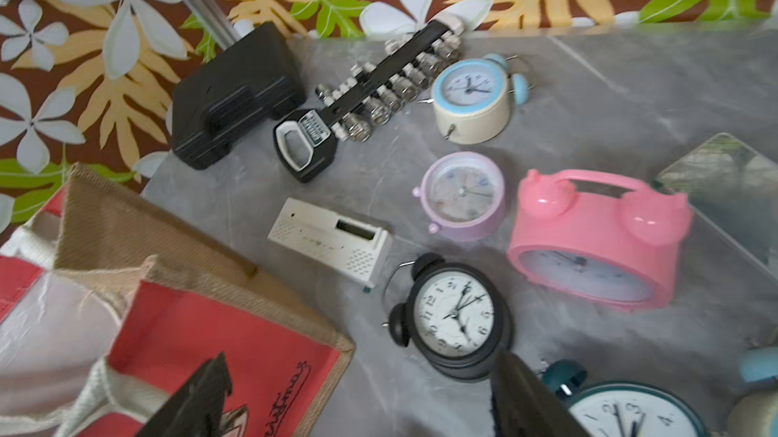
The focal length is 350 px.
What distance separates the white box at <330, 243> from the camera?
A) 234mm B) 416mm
B)
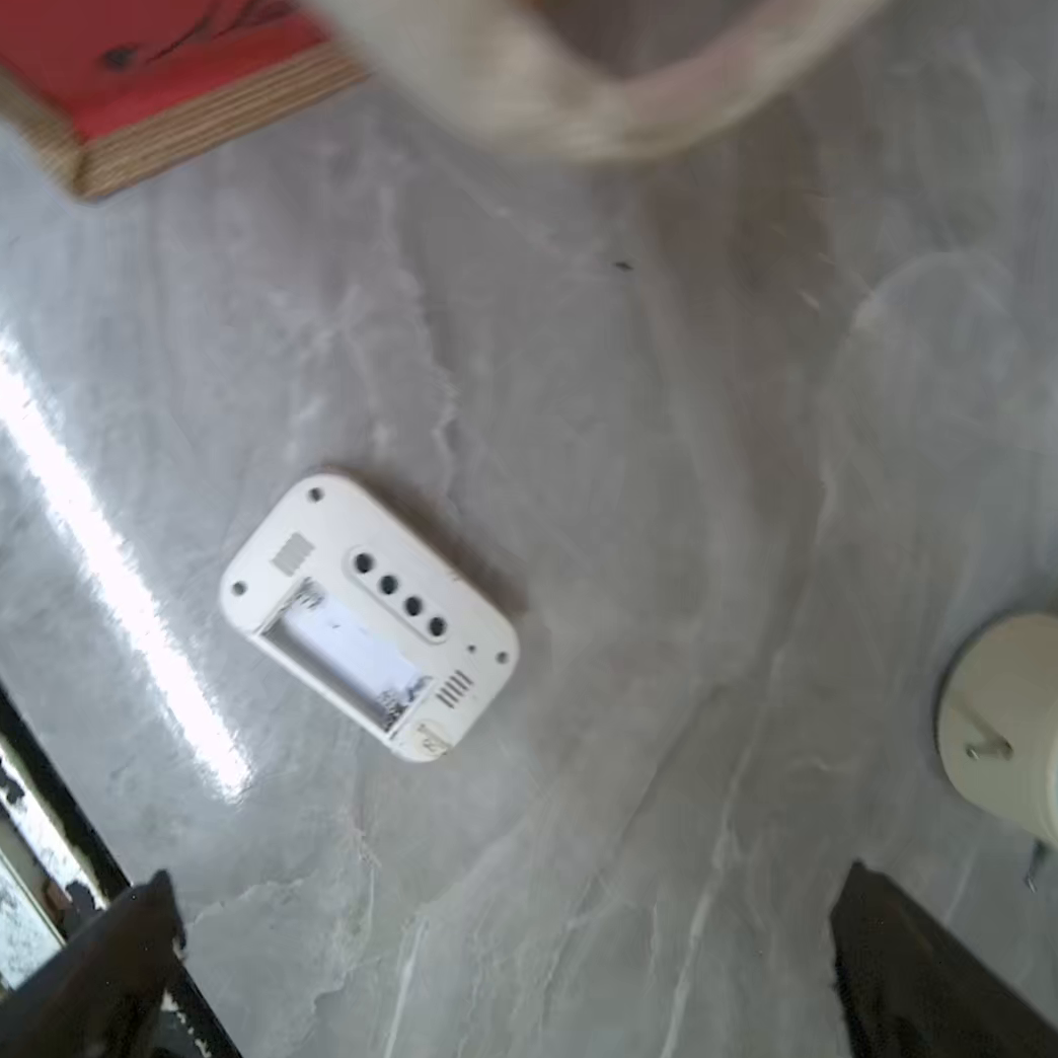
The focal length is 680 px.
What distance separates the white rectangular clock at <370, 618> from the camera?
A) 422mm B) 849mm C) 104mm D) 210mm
D)
